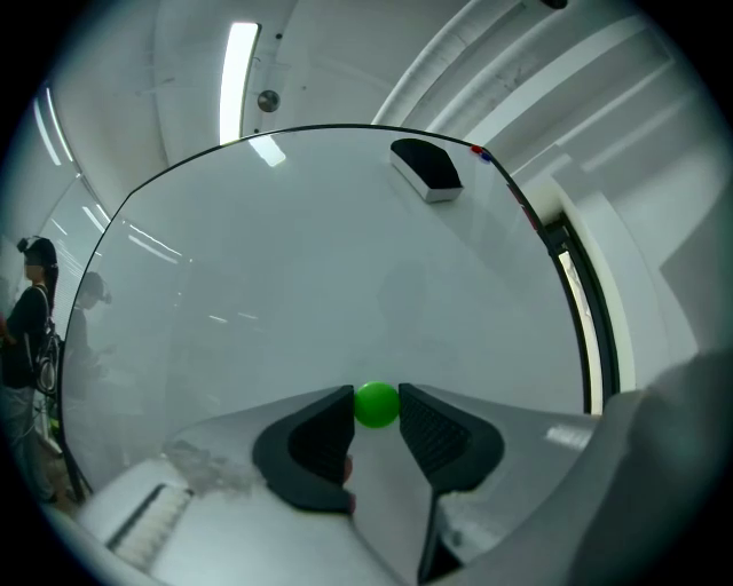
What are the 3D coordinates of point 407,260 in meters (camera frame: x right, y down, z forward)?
(0.034, -0.031, 0.152)

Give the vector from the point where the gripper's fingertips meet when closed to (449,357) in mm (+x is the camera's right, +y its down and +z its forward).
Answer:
(54, -5, 13)

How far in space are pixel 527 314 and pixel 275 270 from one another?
24.9 cm

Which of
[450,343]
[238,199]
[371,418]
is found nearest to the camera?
[371,418]

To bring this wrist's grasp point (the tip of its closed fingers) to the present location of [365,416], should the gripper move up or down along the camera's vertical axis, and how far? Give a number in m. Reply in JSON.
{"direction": "down", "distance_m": 0.023}

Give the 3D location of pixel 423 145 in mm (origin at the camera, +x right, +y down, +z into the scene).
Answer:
(71, -199, 182)

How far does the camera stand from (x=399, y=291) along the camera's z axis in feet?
0.459

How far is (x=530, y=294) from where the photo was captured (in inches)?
5.94

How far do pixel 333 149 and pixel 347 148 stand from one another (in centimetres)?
2.2

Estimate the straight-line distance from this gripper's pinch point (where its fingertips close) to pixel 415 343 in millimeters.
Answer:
35

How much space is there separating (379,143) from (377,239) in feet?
0.748

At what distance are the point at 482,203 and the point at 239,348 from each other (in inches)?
12.72

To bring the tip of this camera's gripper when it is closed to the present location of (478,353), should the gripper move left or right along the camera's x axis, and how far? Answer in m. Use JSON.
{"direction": "right", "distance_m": 0.082}

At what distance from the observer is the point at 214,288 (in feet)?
0.418

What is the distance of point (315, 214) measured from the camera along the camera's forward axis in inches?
6.50

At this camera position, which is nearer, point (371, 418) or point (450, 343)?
point (371, 418)

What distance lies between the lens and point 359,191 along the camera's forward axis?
0.601 feet

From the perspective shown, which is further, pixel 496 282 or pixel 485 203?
pixel 485 203

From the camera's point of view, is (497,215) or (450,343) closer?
(450,343)

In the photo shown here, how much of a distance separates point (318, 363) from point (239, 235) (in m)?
0.153

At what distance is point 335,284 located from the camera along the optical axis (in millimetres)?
138

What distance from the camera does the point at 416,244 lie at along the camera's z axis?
160 mm

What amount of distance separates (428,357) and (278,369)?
11.0 cm

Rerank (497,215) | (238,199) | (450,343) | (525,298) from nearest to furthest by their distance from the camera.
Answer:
(450,343) → (525,298) → (238,199) → (497,215)

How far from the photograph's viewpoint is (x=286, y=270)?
0.139 meters

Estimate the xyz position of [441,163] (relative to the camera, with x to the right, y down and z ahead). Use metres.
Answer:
(0.089, -0.164, 0.175)

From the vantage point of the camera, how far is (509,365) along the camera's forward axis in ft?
0.400
